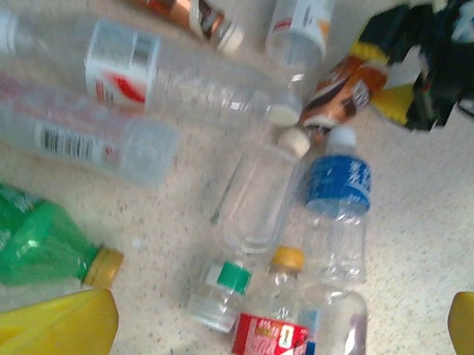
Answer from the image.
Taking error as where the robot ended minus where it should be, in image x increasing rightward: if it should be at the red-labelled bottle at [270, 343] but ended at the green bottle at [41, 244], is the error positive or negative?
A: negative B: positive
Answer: A
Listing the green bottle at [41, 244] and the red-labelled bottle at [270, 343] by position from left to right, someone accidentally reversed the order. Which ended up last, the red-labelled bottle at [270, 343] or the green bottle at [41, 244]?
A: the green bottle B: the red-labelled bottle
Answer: A
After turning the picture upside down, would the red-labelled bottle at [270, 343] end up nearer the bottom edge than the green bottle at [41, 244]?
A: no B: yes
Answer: A
